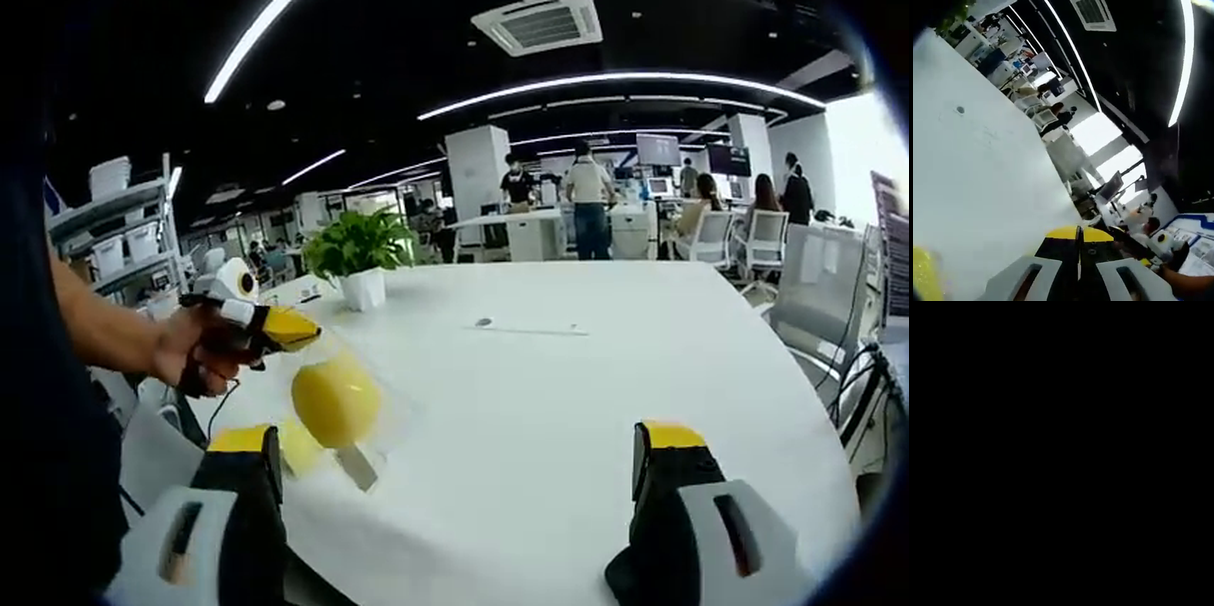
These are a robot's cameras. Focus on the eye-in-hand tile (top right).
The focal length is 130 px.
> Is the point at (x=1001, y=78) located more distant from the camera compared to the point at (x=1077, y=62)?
no
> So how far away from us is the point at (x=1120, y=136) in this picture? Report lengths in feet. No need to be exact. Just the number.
16
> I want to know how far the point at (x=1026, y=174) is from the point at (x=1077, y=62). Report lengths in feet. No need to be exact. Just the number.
17
